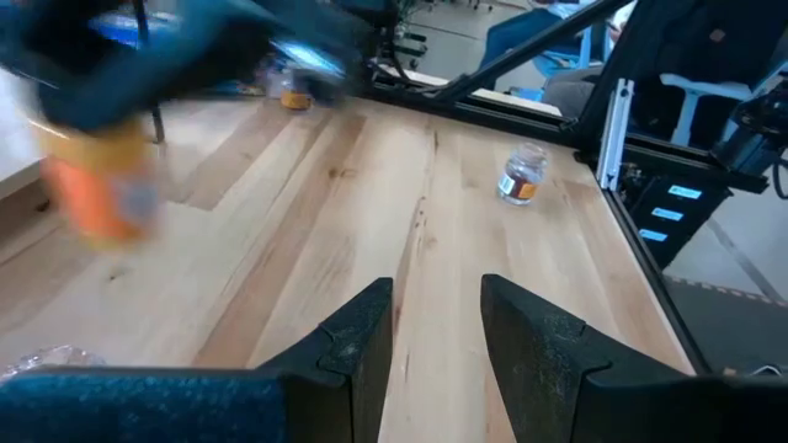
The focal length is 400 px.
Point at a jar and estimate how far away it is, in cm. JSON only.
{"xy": [526, 165], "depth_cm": 42.5}
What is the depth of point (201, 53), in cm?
16.0
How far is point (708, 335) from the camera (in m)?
0.338
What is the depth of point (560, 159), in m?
0.564
